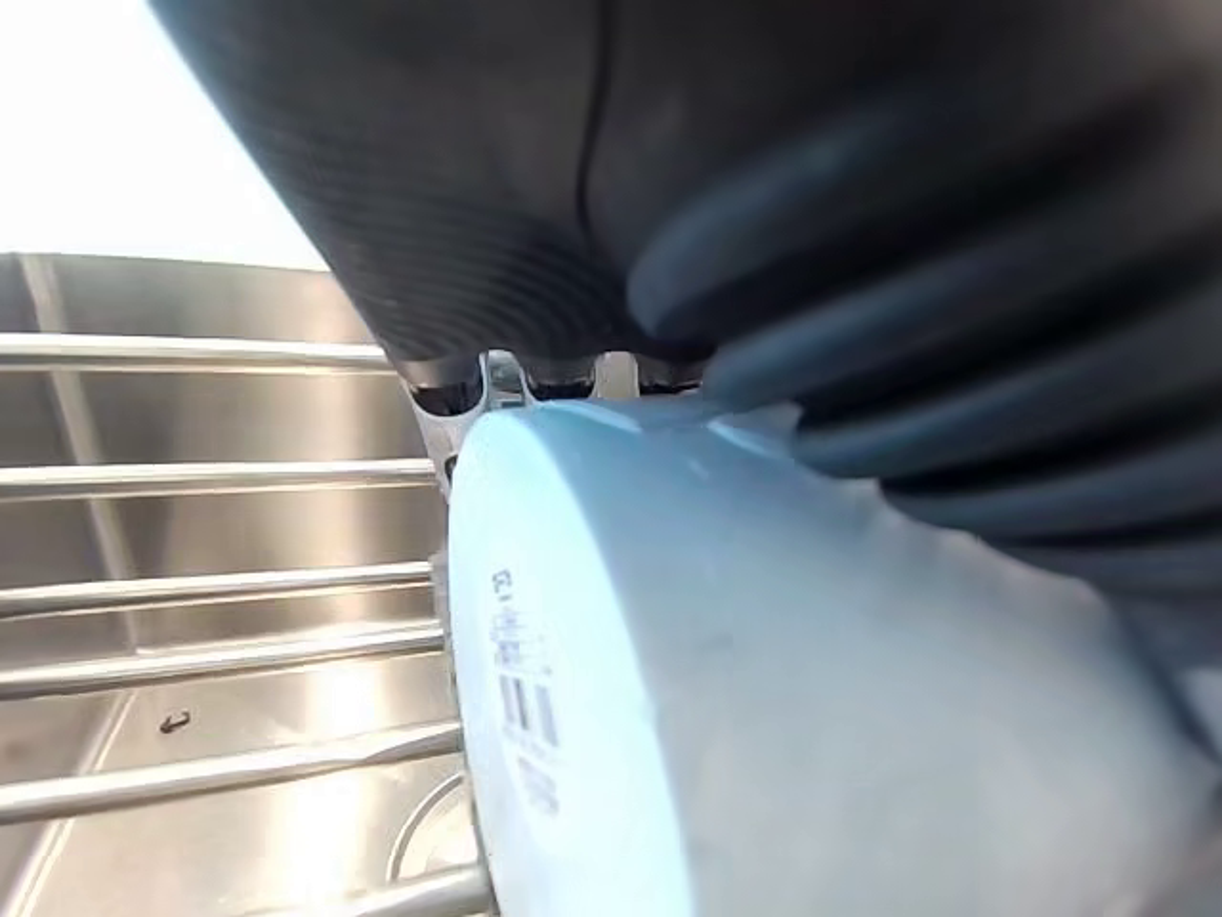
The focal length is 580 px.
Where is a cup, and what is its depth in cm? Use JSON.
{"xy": [762, 669], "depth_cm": 5.9}
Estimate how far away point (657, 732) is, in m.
0.055
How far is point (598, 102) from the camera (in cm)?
5.6
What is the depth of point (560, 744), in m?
0.071
